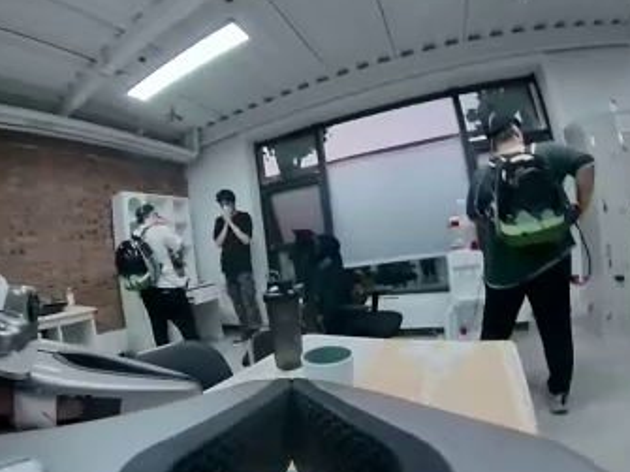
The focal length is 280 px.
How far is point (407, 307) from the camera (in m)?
2.741
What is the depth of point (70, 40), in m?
1.617
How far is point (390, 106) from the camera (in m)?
3.016
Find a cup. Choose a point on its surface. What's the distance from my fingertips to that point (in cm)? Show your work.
Where the fingertips would meet: pixel (276, 367), depth ≈ 10.7 cm
Cup: pixel (328, 365), depth ≈ 38.2 cm
Ahead = object depth - fingertip depth = 38.2 - 10.7 = 27.5 cm
Right of the fingertips ≈ 5.6 cm
Down from the fingertips ≈ 13.4 cm
Distance = √(ahead² + right² + down²) = √(27.5² + 5.6² + 13.4²) = 31.1 cm
